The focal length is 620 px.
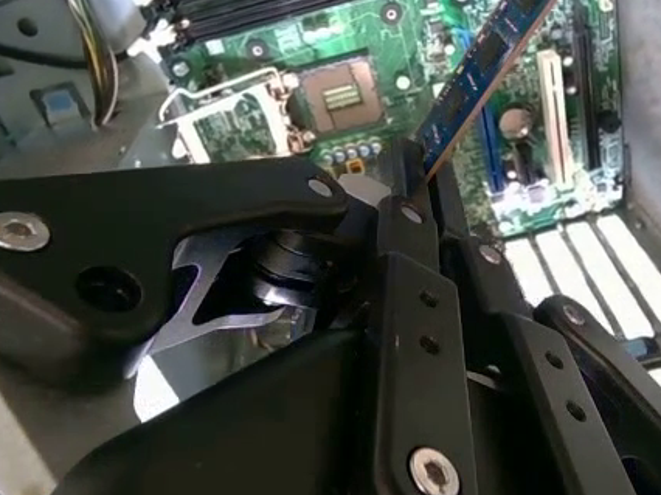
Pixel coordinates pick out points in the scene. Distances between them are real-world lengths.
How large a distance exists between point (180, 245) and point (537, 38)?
29.5cm

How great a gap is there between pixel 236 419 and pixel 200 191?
39 millimetres

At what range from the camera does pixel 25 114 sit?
0.36m

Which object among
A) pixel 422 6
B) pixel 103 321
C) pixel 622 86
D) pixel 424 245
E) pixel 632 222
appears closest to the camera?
pixel 103 321

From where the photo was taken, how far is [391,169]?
142 millimetres

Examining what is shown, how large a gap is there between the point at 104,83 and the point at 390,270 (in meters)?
0.29

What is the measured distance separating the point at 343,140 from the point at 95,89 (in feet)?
0.46

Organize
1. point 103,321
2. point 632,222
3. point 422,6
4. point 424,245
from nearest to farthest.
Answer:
point 103,321, point 424,245, point 422,6, point 632,222

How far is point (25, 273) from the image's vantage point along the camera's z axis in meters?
0.07

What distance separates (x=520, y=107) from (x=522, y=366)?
0.28 metres

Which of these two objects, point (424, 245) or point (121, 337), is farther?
point (424, 245)

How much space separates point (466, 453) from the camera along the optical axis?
6.8 centimetres

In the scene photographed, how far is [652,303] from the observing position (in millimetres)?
324

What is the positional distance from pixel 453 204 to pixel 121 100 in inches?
10.67

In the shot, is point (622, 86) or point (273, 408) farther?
point (622, 86)

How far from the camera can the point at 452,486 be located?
0.06 metres

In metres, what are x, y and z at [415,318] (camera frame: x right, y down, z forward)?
(0.012, 0.010, 0.086)

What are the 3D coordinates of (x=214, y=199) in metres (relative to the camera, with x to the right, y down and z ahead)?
(-0.017, -0.007, 0.095)

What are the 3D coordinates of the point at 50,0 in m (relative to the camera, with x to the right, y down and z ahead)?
(-0.146, -0.129, 0.323)

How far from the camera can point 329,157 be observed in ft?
1.18

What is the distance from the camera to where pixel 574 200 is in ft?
1.26

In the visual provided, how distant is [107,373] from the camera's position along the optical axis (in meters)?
0.07
